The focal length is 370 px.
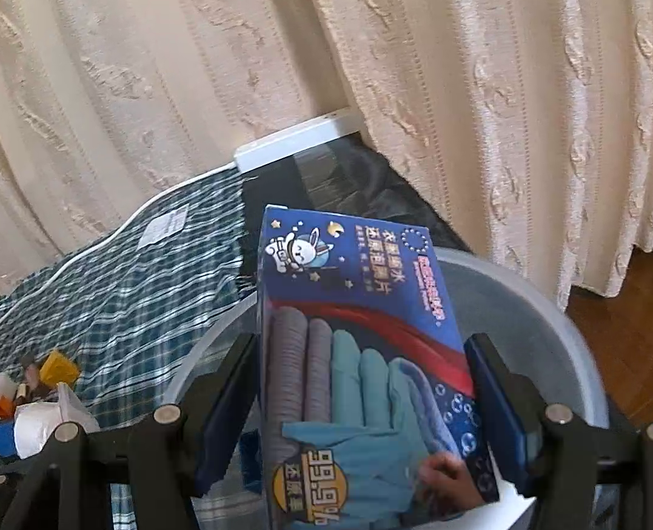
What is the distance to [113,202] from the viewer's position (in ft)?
1.75

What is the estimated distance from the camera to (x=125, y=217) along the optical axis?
0.56m

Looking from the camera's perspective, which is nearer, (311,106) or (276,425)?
(276,425)

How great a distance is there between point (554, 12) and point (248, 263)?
1.804 ft

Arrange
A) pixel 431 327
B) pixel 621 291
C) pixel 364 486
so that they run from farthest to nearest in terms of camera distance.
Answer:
pixel 621 291, pixel 431 327, pixel 364 486

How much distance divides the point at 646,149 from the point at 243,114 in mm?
782

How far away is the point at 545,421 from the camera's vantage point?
0.221 ft

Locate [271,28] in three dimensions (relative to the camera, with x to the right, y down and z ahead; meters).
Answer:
(-0.084, -0.324, 0.438)

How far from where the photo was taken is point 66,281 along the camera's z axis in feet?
1.59

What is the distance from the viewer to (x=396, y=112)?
500 millimetres

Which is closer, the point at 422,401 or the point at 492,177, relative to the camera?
the point at 422,401

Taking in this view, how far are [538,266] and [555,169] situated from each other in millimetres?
264

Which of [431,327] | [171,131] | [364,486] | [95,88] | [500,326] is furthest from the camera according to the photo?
[171,131]

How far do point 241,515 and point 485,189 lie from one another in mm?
513

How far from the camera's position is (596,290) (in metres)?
0.86

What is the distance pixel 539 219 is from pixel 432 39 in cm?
45.4

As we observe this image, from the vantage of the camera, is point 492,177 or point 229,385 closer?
point 229,385

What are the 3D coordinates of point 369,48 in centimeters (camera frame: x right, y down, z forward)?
(5.3, -29.1, 44.0)

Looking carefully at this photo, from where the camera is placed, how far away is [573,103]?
46.3 centimetres

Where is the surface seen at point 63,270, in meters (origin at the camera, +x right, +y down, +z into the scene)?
(-0.449, 0.016, 0.519)

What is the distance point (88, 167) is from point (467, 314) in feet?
1.84

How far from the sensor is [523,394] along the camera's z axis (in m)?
0.08

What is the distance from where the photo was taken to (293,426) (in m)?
0.08
